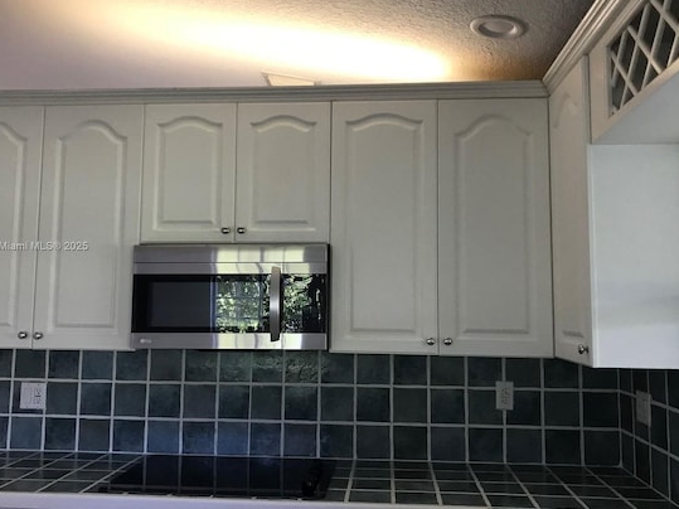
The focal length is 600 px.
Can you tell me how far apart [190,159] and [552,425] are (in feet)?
5.46

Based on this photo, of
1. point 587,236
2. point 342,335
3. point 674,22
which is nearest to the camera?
point 674,22

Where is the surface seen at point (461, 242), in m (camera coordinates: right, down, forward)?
(0.42, -0.04, 2.08)

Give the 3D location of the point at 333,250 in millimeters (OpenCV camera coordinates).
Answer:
(-22, -16, 2101)

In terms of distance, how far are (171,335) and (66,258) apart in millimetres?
505

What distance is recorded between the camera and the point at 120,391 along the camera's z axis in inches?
93.6

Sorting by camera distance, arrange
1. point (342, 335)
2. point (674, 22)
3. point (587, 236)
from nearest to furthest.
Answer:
point (674, 22)
point (587, 236)
point (342, 335)

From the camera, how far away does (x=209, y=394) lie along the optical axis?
236 centimetres

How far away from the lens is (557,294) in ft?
6.58

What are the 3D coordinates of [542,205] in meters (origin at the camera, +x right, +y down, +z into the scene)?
(0.69, -0.17, 2.06)

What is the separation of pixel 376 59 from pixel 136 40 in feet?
2.82

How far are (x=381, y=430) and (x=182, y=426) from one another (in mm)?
777

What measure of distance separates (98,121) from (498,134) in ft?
4.75

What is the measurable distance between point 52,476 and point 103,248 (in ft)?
2.60

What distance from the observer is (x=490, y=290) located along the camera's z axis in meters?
2.06

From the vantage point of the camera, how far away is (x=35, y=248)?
7.14ft

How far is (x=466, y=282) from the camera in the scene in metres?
2.07

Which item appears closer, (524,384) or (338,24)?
(338,24)

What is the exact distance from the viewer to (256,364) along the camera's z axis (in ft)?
7.76

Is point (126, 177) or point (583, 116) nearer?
point (583, 116)

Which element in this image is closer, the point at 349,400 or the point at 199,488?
the point at 199,488

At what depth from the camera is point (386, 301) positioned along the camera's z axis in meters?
2.08

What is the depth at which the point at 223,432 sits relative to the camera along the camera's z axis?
2.34 meters
